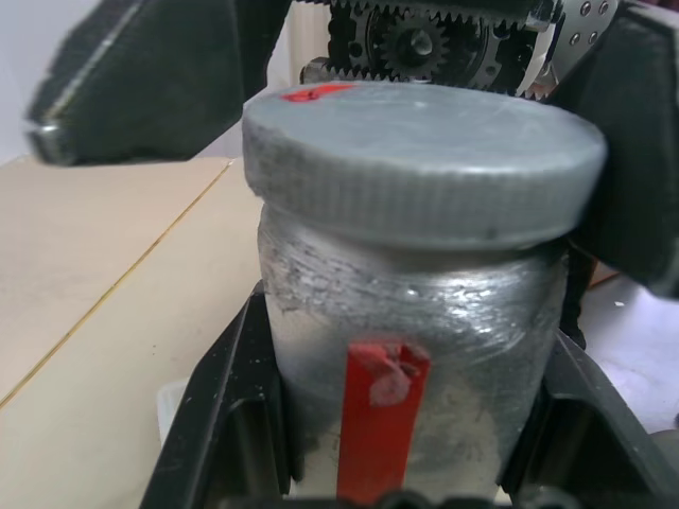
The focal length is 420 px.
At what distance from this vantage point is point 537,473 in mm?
64

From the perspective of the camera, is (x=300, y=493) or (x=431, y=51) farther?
(x=431, y=51)

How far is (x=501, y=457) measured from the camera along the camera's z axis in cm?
6.3

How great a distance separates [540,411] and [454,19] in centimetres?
8.0

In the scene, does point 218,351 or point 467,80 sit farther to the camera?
point 467,80

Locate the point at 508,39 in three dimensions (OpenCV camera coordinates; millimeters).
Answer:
(37, -47, 91)

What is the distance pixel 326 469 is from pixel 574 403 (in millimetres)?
38

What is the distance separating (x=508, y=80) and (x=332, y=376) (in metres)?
0.079

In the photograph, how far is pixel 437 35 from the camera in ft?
0.305

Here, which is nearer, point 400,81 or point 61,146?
point 61,146

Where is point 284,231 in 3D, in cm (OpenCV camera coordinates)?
(-0.7, -0.3, 5.6)

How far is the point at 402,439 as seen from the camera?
0.058 metres

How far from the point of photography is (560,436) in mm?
61

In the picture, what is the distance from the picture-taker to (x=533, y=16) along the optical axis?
88 millimetres

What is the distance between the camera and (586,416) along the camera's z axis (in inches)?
2.30

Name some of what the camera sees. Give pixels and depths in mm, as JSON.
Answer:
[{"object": "silver-grey jar", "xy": [414, 317], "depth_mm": 53}]

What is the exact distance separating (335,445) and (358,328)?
20 millimetres

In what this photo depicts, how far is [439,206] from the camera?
5.0 centimetres
